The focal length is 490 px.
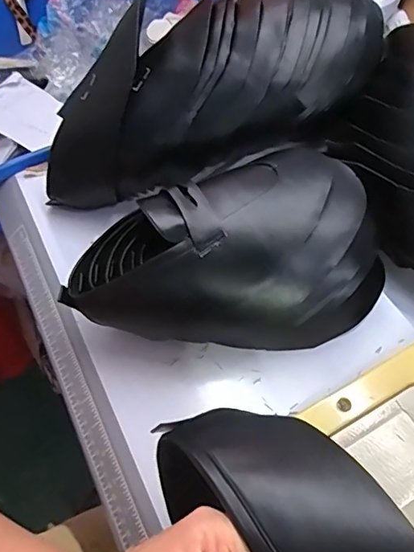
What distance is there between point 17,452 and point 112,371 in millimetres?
999

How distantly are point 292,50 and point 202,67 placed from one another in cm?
10.3

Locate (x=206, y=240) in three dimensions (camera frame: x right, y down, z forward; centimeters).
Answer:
(0.0, -2.9, 39.7)

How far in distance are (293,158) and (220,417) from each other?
254mm

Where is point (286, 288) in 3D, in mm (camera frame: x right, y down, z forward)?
(67, 11, 409)

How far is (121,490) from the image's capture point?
414mm

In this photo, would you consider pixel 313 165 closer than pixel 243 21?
Yes

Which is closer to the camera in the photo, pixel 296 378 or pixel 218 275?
pixel 218 275

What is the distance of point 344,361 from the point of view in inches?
18.38

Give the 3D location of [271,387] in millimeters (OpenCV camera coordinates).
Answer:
(60, 103, 454)

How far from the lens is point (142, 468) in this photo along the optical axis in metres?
0.410

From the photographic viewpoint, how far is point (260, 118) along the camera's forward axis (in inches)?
20.40

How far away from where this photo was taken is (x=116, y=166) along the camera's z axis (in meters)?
0.509

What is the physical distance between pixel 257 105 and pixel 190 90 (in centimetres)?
7.3

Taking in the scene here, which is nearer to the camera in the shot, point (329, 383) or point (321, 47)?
point (329, 383)

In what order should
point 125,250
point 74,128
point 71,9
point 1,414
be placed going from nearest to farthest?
point 125,250, point 74,128, point 71,9, point 1,414

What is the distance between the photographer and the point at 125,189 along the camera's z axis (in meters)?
0.524

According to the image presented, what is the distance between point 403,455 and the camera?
1.302 ft

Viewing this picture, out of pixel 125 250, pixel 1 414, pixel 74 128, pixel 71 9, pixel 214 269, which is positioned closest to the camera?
pixel 214 269

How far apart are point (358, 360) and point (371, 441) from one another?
8.6cm

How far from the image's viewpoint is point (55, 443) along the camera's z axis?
52.17 inches

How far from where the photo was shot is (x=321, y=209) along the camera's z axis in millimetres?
412

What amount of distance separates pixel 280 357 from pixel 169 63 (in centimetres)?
32.4
